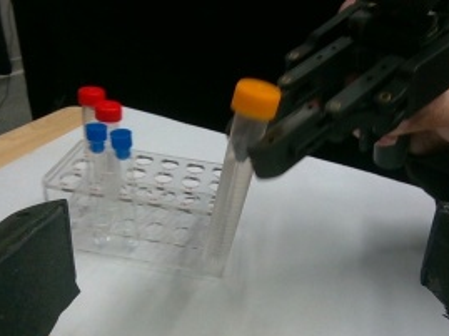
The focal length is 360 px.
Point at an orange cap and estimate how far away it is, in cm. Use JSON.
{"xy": [256, 94], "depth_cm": 16.1}
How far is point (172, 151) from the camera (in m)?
0.504
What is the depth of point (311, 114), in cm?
17.3
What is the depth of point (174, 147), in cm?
51.3
